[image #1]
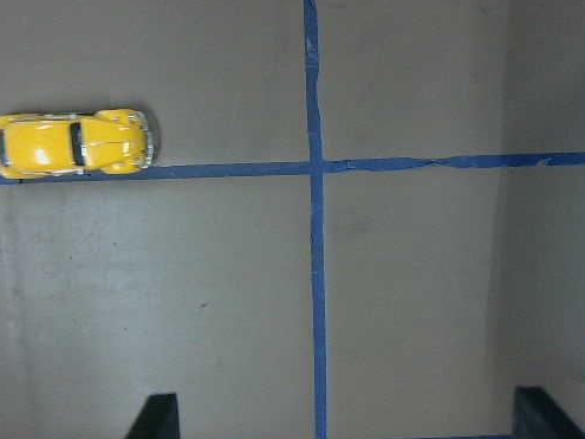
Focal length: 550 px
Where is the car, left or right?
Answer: left
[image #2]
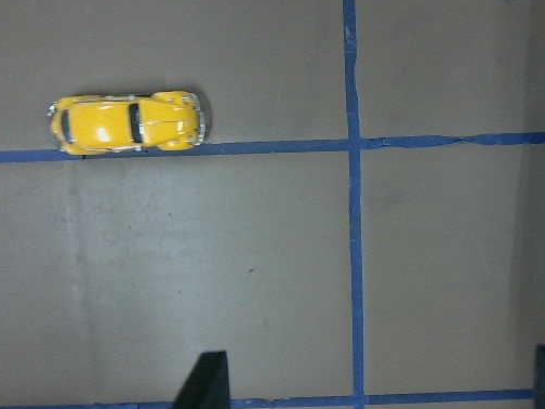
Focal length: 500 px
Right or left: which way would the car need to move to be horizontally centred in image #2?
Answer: right
